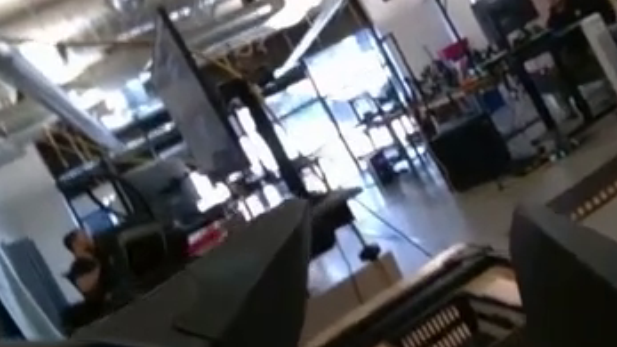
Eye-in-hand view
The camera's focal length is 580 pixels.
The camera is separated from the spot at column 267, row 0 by 495.5 cm.
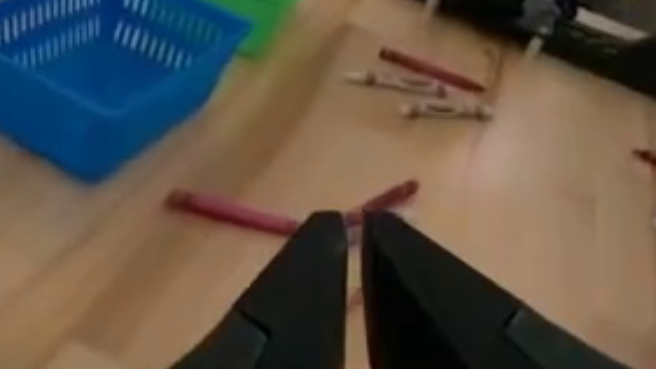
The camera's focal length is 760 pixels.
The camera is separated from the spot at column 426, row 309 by 7.6 cm.
